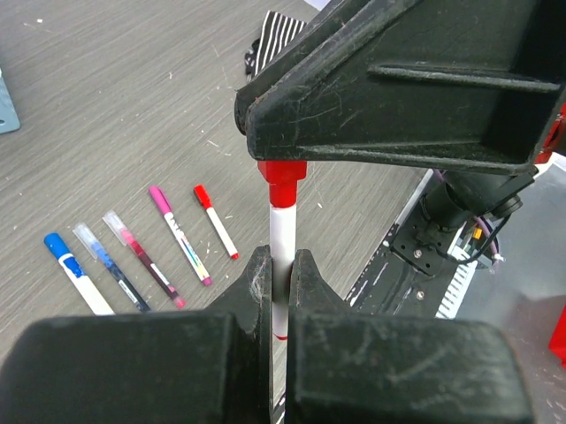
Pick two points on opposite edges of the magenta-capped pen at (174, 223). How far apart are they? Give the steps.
Real size ≈ 14.0 cm
Edges: (152, 186), (209, 284)
Apparent size = √((209 − 152)² + (284 − 186)²) = 113 px
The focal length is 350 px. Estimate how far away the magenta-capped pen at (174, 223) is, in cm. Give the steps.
Distance from the camera = focal length × real size ÷ apparent size = 350 × 14.0 ÷ 113 = 43.4 cm
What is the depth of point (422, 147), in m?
0.103
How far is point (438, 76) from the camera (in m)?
0.089
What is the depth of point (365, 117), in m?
0.093
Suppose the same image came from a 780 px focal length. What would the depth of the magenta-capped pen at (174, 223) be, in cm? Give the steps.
Distance from the camera = focal length × real size ÷ apparent size = 780 × 14.0 ÷ 113 = 96.6 cm
